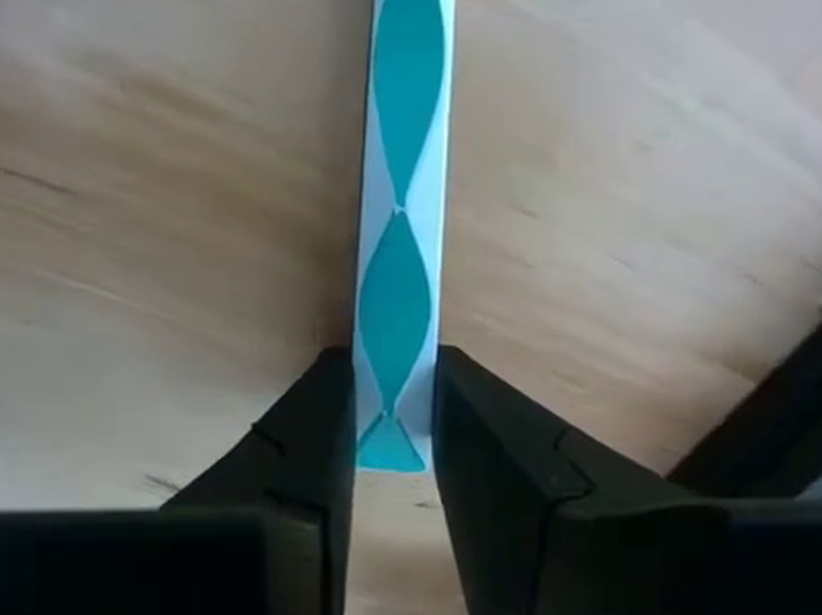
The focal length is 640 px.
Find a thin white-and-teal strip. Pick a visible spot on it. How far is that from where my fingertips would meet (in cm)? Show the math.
Where the fingertips would meet: at (406, 381), depth ≈ 10.9 cm
Thin white-and-teal strip: at (395, 163), depth ≈ 8.5 cm
Ahead = object depth - fingertip depth = 8.5 - 10.9 = -2.4 cm
Right of the fingertips ≈ -0.4 cm
Down from the fingertips ≈ -3.3 cm
Distance = √(ahead² + right² + down²) = √((-2.4)² + (-0.4)² + (-3.3)²) = 4.1 cm
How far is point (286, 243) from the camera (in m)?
0.098
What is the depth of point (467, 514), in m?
0.083
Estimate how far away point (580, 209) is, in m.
0.103
